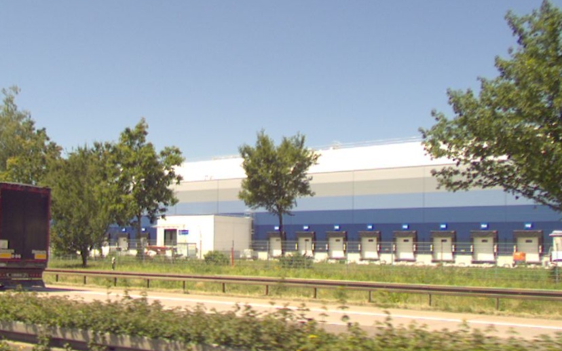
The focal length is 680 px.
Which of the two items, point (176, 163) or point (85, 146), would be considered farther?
point (85, 146)

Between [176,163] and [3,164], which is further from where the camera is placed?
[3,164]

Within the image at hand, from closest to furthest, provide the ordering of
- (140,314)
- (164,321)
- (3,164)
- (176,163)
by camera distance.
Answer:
(164,321) < (140,314) < (176,163) < (3,164)

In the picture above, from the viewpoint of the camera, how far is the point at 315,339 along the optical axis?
11863mm

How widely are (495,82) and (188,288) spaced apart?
19.4 meters

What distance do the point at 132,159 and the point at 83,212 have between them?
23.6 metres

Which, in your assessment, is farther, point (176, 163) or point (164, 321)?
point (176, 163)

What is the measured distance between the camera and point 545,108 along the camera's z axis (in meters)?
34.5

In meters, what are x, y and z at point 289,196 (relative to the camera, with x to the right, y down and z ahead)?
(0.42, 1.39, 46.00)

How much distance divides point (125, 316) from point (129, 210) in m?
34.7

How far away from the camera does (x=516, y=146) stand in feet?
113

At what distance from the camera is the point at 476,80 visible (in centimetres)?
3897

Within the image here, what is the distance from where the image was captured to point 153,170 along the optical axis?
165 feet

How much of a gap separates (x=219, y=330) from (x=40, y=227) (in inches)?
465

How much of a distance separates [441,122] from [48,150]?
3703 centimetres

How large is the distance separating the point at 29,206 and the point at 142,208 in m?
26.9

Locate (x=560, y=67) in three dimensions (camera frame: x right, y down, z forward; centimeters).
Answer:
(1221, -462, 3414)

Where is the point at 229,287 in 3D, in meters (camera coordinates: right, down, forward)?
(-2.35, 4.87, 30.38)

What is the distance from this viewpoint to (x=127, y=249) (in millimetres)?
46477

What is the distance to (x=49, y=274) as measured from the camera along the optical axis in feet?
43.0

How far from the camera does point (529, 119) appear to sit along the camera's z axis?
35258 mm

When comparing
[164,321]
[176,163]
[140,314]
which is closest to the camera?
[164,321]

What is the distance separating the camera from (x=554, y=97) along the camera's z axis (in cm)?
3605
